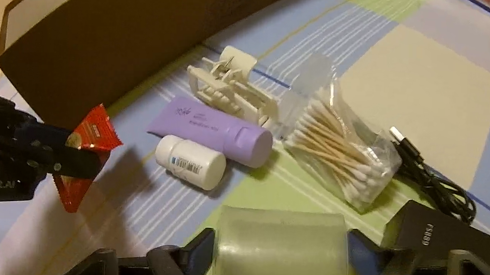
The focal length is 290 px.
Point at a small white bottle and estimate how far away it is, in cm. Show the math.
Location: (199, 165)
Edge pixels: (182, 179), (197, 143)
Apparent size = √((197 - 182)² + (179 - 143)²) = 39 px
True size ≈ 2.6 cm
Depth = focal length × true size / apparent size = 290 × 2.6 / 39 = 19.3 cm
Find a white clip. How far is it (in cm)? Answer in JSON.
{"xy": [227, 90], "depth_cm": 20.0}
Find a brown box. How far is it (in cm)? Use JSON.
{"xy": [118, 12], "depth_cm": 19.0}
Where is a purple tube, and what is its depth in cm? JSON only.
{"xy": [244, 142], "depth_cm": 18.6}
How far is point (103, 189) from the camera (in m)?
0.200
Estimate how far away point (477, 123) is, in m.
0.222
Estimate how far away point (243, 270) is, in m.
0.146
